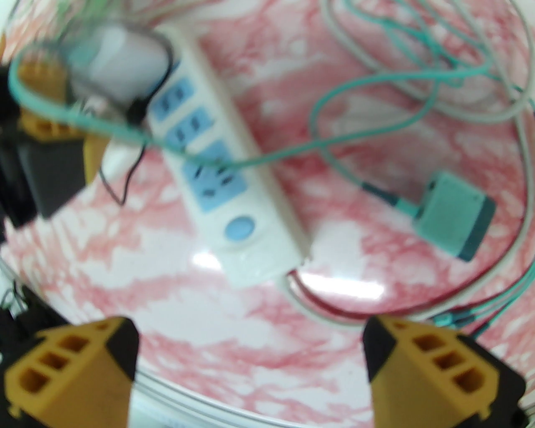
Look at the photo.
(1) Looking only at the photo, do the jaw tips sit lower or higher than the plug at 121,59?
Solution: lower
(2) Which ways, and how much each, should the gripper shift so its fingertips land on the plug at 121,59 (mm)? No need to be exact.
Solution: 72 millimetres to the left, 97 millimetres up and 87 millimetres forward
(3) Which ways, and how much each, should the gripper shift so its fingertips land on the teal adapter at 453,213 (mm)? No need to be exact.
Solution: 107 millimetres to the right, 25 millimetres up and 45 millimetres forward
